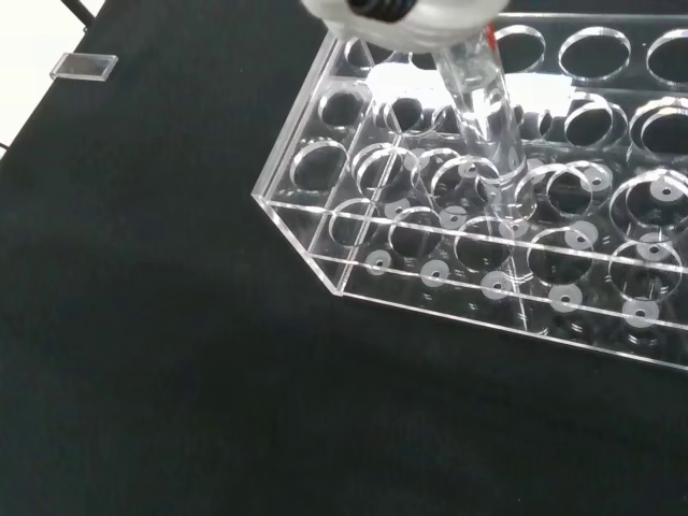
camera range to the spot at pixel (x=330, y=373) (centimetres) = 25.1
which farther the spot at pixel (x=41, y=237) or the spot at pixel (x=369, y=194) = spot at pixel (x=41, y=237)
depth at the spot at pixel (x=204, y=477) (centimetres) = 24.7
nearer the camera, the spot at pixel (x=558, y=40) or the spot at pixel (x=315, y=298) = spot at pixel (x=558, y=40)
